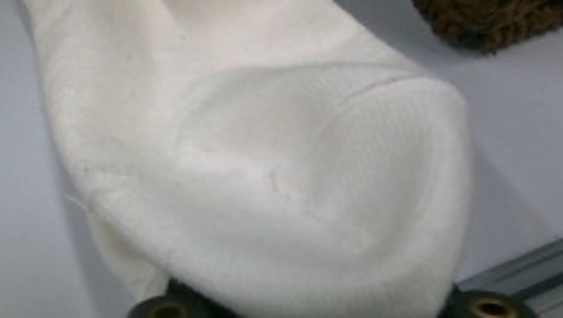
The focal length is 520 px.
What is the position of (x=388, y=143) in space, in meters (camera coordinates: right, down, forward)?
(0.018, -0.002, 0.089)

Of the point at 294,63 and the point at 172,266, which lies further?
the point at 294,63

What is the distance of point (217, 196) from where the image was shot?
9.4cm

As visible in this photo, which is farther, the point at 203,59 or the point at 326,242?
the point at 203,59

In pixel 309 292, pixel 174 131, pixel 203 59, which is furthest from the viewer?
pixel 203 59

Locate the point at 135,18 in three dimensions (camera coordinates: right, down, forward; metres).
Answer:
(-0.039, -0.037, 0.139)

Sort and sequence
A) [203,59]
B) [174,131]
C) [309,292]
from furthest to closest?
[203,59]
[174,131]
[309,292]

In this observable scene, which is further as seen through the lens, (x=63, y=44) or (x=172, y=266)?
(x=63, y=44)

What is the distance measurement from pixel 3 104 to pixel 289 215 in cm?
9.6

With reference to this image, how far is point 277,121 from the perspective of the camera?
10.0cm

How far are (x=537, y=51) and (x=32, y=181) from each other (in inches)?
5.33

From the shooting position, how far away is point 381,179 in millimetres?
87

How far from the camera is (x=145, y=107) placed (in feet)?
0.377

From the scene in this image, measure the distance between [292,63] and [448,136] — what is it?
4.5 centimetres

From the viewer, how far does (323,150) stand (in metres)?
0.094

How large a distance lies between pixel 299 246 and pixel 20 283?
2.71 inches

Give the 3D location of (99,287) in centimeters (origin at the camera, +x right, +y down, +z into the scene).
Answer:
(-3.9, 2.8, 10.9)

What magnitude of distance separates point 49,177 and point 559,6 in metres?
0.136

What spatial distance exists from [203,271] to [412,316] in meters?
0.030

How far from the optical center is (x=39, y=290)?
11.0 cm

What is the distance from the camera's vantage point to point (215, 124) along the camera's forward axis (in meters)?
0.105

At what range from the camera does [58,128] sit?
10.0 centimetres

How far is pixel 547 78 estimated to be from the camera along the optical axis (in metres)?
0.141
